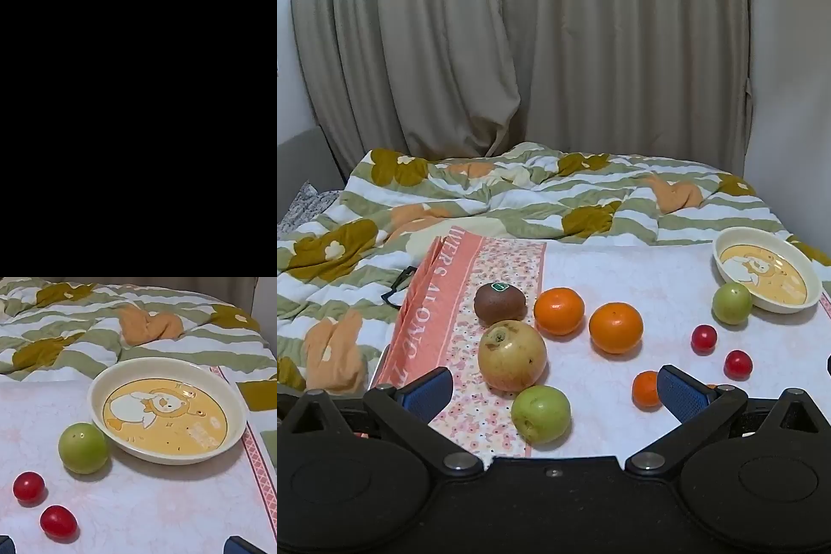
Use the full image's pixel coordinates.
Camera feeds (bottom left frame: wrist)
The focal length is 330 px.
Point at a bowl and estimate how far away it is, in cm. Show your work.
Position in the image: (237, 428)
Edges: (88, 402), (246, 421)
Span in the image = √((246 - 88)² + (421 - 402)²) = 159 px
Real span ≈ 19.7 cm
Depth = focal length · real span / span in the image = 330 · 19.7 / 159 = 40.9 cm
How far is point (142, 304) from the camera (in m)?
1.118
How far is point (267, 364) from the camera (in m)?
0.854
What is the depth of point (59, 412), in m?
0.429
